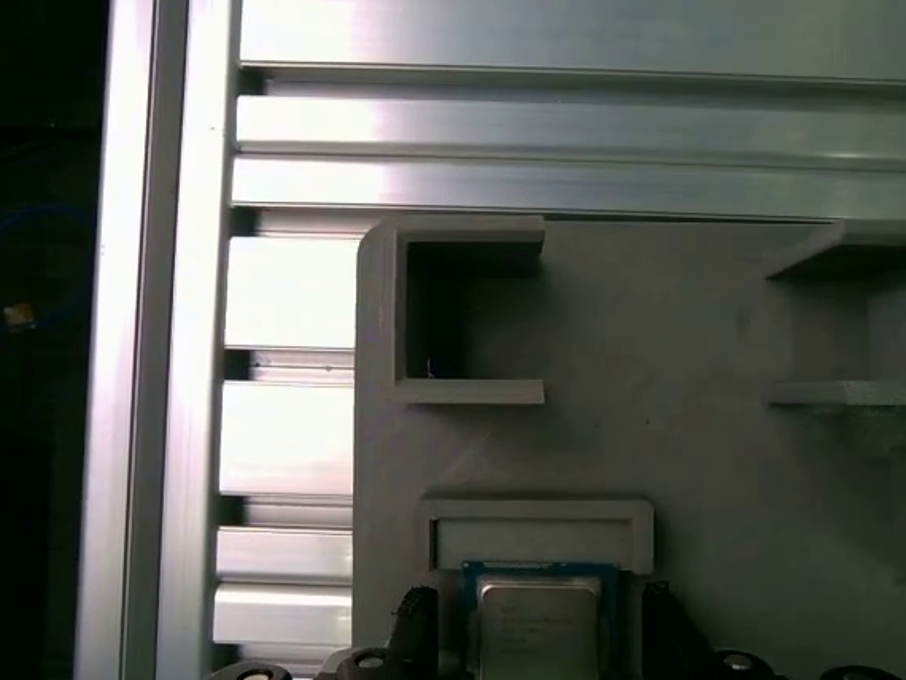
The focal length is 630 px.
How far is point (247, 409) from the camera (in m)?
0.17
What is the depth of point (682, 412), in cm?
16.5
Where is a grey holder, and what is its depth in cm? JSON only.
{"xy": [897, 299], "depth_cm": 15.1}
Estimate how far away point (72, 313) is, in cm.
105.8
